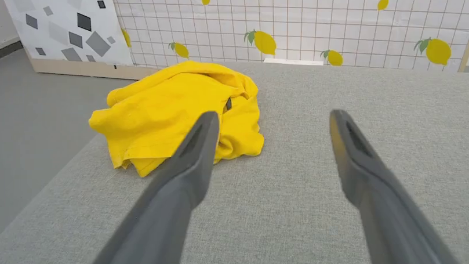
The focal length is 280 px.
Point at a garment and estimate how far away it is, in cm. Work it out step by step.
Location: (171, 110)
Edges: (97, 131), (257, 101)
Span in pixels = sqrt((257 - 97)^2 + (131 - 101)^2) = 163 px
True span ≈ 17.1 cm
Distance from the camera = focal length * true span / span in pixels = 280 * 17.1 / 163 = 29.4 cm
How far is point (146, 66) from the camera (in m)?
1.165
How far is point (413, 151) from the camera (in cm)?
29.2
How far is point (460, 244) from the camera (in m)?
0.213
